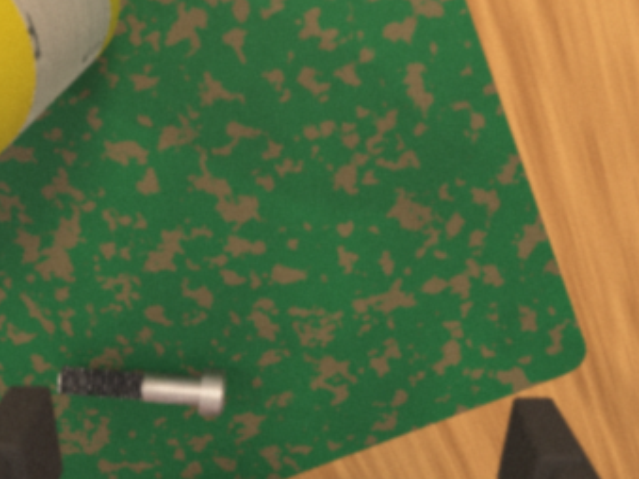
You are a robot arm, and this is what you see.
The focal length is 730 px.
Prompt: Which one's further back, the bolt seen at (147, 387) or the spot at pixel (462, 16)?
Response: The bolt seen at (147, 387).

Prompt: If you measured straight from the spot at pixel (236, 200) to the bolt seen at (147, 387) with a ruler, what would you get? (Unit: cm)
Response: 8.2 centimetres.

Prompt: camera to the spot at pixel (538, 234) distance pls
(Unit: cm)
Response: 27.4 centimetres.

Prompt: Measure the spot at pixel (590, 127) to the spot at pixel (327, 429), straight line. (Unit: cm)
Response: 15.9 centimetres.

Prompt: what's the gap in depth from the spot at pixel (236, 200) to the spot at pixel (327, 429)
(Unit: cm)
Response: 4.8 centimetres.

Prompt: Would you say the spot at pixel (421, 332) lies more than 20 centimetres from where the camera is? Reply YES or NO.
Response: YES.

Prompt: What distance is the spot at pixel (411, 65) from the camera at? (Unit: cm)
Response: 24.5 centimetres.

Prompt: Tell me the distance between the spot at pixel (421, 332) and the spot at pixel (462, 16). (Unit: cm)
Response: 12.0 centimetres.

